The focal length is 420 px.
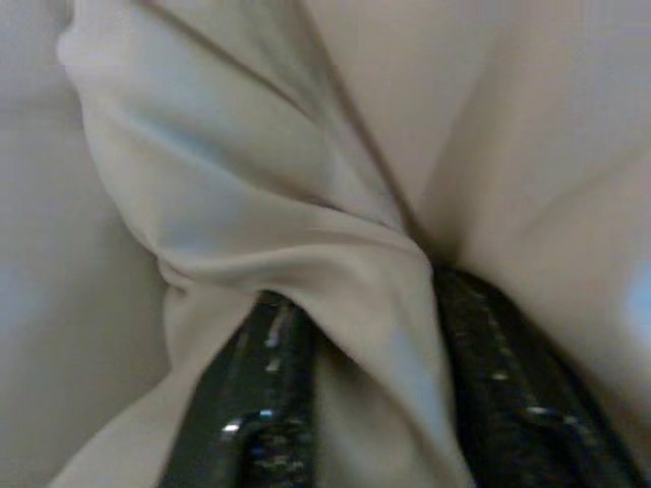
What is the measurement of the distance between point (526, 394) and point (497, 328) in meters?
0.011

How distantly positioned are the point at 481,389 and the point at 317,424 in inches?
0.99

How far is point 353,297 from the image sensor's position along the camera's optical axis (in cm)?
7.4

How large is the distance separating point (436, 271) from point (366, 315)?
0.052 feet

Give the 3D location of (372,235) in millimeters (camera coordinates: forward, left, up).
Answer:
(81, -8, 2)

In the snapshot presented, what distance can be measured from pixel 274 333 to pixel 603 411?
0.181 feet

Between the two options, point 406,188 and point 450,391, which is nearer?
point 450,391

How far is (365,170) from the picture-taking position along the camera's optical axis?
0.282 feet

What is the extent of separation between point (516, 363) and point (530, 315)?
1.3 centimetres

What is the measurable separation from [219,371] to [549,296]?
5.7 cm

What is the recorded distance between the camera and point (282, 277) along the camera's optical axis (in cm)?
7.7

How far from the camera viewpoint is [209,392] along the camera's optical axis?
0.066m

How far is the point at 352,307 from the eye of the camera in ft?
0.243

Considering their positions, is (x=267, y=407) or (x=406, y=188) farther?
(x=406, y=188)

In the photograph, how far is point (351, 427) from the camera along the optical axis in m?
0.075

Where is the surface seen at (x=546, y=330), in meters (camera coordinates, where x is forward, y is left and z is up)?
(0.072, -0.038, -0.015)

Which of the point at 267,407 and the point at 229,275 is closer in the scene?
the point at 267,407

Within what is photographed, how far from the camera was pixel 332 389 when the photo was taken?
76 mm

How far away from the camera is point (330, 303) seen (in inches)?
2.94

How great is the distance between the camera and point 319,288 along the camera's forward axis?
0.075 metres

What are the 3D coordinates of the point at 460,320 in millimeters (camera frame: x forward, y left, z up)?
(69, -22, -12)
